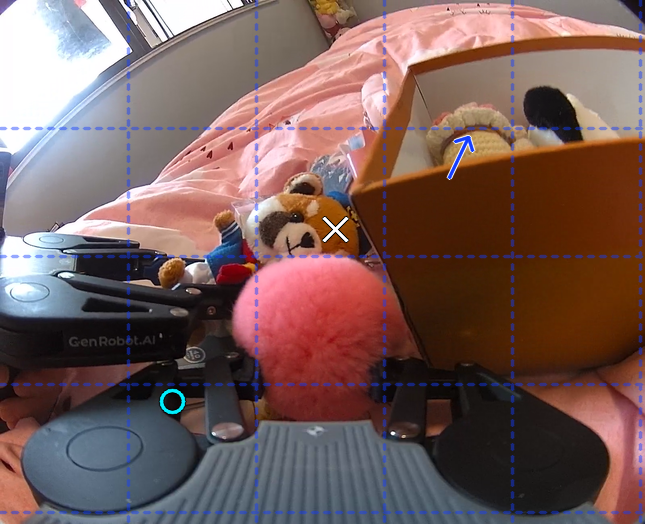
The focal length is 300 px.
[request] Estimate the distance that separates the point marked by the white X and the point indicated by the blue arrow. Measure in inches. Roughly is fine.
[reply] 4 inches.
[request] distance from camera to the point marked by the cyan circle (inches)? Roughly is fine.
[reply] 3 inches.
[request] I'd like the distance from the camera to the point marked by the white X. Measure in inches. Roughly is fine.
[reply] 7 inches.
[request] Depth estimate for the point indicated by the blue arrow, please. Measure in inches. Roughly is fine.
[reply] 6 inches.
